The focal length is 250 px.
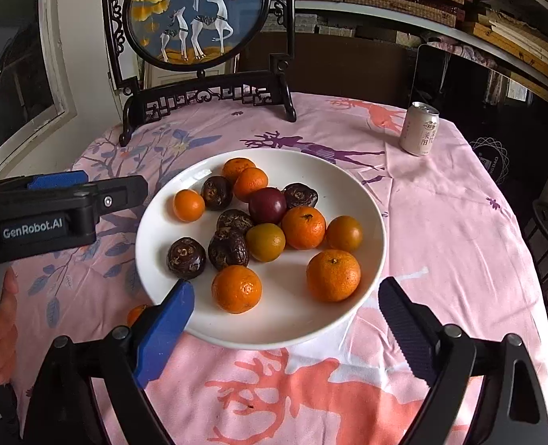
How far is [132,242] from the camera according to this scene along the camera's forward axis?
0.262 metres

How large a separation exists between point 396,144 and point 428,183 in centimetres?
12.9

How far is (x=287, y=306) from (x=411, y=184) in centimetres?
24.3

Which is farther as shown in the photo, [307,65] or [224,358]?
[307,65]

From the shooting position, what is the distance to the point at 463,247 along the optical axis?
234 mm

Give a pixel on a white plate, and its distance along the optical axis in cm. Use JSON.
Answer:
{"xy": [292, 328], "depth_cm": 17.9}

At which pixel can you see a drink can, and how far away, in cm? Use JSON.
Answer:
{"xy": [419, 129], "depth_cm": 34.5}

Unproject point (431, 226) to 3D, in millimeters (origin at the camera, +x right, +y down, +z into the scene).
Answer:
(194, 6, 260)

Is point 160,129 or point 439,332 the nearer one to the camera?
point 439,332

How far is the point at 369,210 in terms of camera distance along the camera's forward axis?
0.814 feet

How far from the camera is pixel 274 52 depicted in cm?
96.9

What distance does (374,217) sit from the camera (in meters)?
0.239

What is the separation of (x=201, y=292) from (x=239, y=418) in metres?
0.118

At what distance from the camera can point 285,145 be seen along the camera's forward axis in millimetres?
388

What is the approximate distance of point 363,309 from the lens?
0.202 meters

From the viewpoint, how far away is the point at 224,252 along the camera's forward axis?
210 mm

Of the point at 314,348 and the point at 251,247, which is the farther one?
the point at 251,247

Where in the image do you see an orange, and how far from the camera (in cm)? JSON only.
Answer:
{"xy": [236, 289], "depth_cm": 17.5}

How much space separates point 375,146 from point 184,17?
0.452 meters

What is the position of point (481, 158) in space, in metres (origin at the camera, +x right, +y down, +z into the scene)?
(0.977, -0.293, 0.832)
